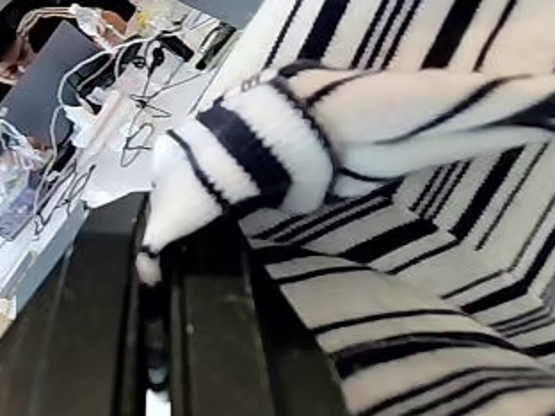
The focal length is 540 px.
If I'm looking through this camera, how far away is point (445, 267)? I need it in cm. 11.2
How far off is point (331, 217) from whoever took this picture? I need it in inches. 4.2
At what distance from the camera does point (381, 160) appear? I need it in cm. 7.3
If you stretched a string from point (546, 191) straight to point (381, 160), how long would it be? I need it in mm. 53
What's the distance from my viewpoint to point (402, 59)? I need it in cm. 9.6
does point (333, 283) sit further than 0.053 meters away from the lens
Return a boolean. true
